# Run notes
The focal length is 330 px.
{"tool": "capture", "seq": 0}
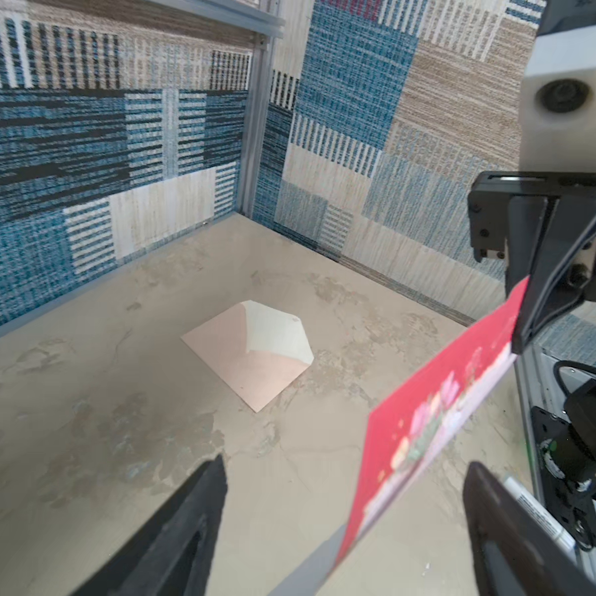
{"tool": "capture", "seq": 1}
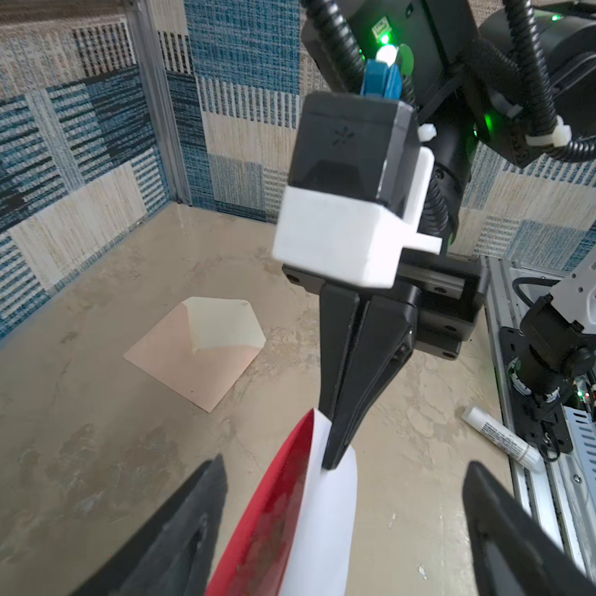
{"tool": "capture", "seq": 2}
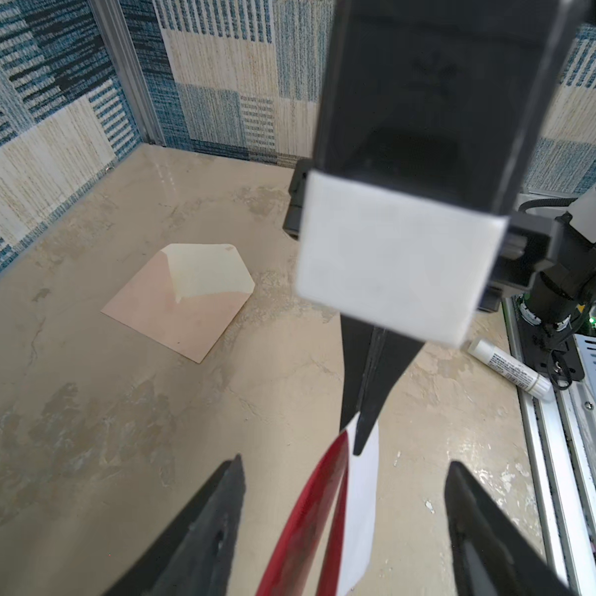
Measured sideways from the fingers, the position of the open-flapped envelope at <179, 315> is twenty-one centimetres to the left.
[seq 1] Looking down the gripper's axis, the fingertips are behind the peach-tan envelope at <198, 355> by thirty-four centimetres.
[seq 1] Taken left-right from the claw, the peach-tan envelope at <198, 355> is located twenty centimetres to the left.
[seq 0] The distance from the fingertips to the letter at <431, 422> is three centimetres.
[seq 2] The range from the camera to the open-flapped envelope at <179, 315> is forty-four centimetres.
